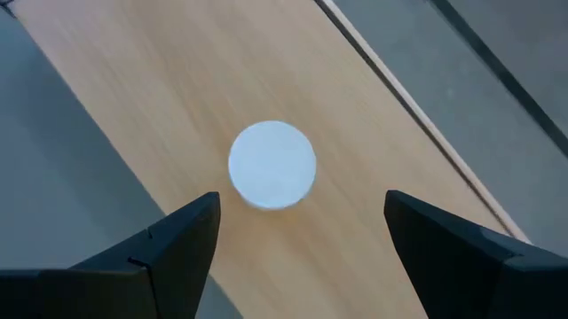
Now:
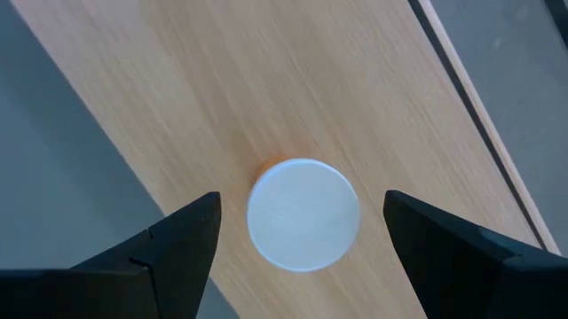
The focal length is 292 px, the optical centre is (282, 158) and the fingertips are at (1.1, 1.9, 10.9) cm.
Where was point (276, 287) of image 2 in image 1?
[273, 280]
